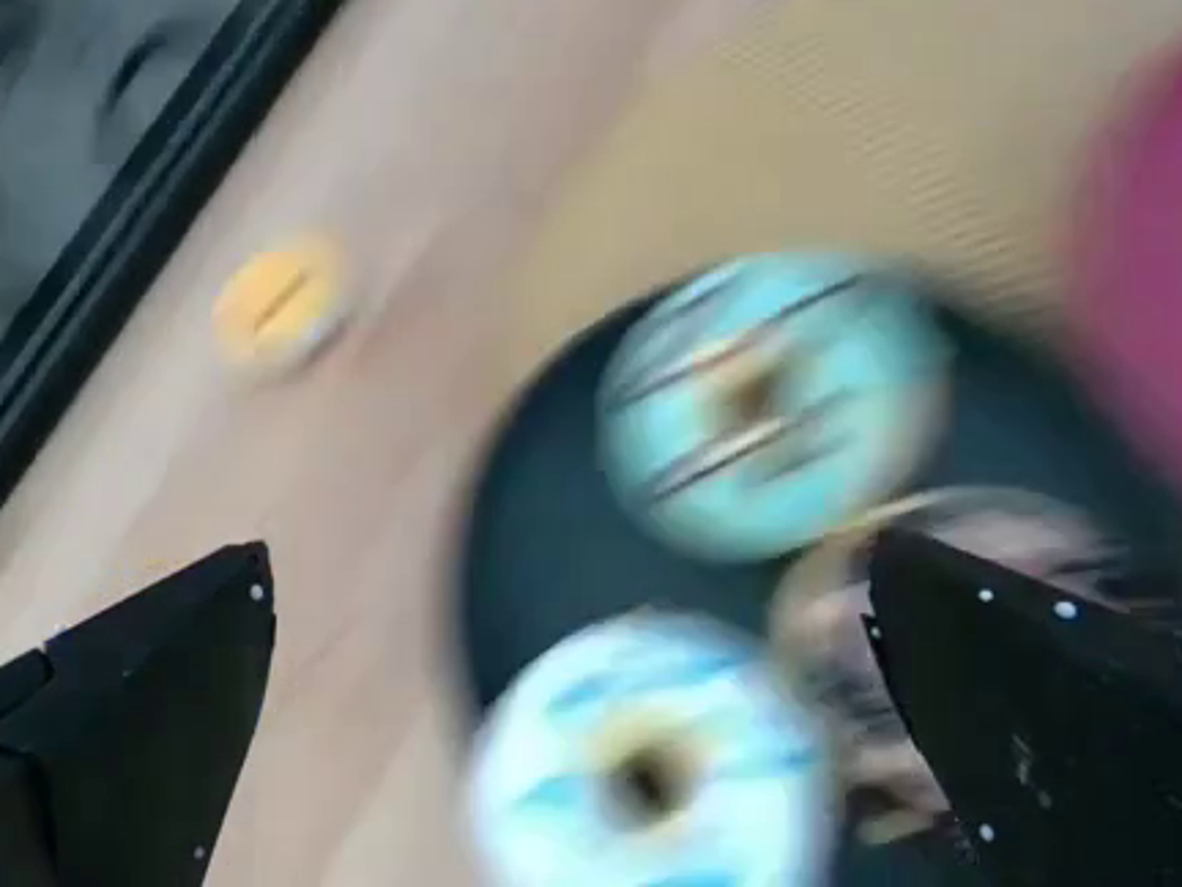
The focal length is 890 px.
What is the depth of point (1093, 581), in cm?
20.8
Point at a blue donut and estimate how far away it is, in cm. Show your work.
Location: (775, 379)
Edge pixels: (693, 283), (847, 515)
Size in the image = √((847 − 693)² + (515 − 283)²) = 278 px
True size ≈ 7.9 cm
Distance = focal length × true size ÷ size in the image = 890 × 7.9 ÷ 278 = 25.3 cm
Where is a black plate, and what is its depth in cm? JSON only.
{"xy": [567, 568], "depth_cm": 27.4}
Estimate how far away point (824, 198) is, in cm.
30.4
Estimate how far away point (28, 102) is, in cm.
196.4
